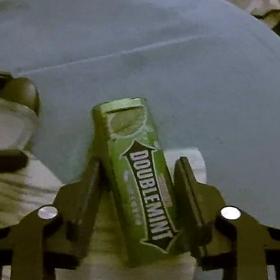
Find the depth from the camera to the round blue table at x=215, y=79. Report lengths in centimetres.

15.6 centimetres

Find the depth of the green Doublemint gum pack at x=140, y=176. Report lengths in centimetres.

10.9 centimetres

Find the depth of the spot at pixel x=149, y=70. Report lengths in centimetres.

15.9 centimetres

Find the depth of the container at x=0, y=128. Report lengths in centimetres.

12.7 centimetres

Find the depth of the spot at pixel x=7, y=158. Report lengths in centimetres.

10.6 centimetres

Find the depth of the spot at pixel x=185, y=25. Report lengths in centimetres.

17.6 centimetres

